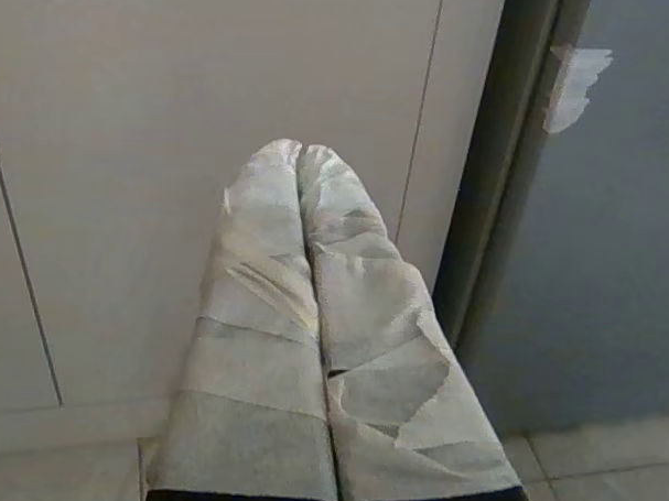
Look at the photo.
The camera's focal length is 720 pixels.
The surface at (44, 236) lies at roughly 0.75 m from the camera.
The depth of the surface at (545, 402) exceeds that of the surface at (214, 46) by 0.47 m.
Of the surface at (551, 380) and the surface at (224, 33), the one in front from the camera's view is the surface at (224, 33).
